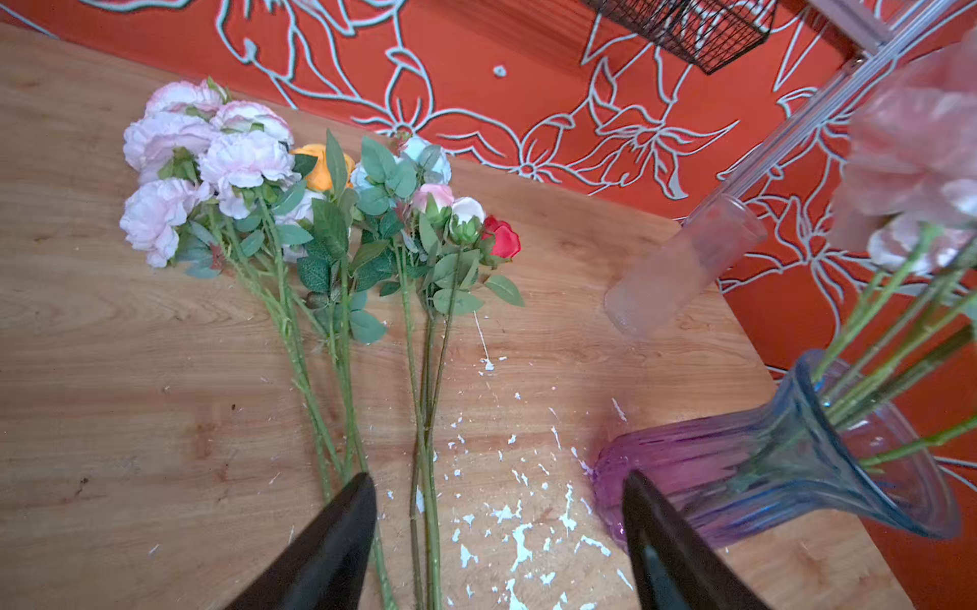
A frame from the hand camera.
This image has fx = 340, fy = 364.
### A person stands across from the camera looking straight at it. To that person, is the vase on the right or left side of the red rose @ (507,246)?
left

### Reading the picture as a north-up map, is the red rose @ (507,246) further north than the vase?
yes

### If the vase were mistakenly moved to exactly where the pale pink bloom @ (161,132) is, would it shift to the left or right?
left

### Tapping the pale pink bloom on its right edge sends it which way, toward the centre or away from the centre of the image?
away from the centre

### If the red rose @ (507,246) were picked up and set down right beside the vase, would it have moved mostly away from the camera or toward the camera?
toward the camera

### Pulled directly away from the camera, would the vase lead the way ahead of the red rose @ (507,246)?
no

